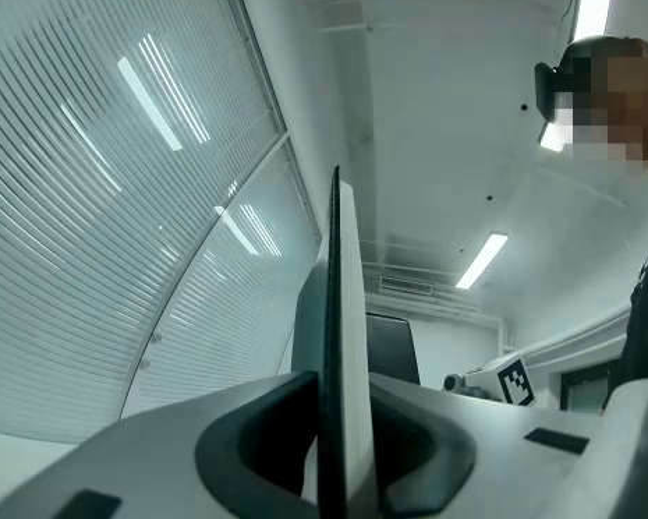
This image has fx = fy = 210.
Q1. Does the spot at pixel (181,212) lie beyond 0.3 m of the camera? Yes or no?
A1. yes

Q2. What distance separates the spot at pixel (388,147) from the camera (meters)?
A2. 2.208 m

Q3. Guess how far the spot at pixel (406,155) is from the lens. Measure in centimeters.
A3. 222.6 cm

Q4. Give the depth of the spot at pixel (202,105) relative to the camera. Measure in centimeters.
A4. 68.0 cm

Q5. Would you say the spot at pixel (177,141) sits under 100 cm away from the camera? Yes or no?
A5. yes

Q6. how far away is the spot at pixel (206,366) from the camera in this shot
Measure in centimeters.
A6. 88.2 cm

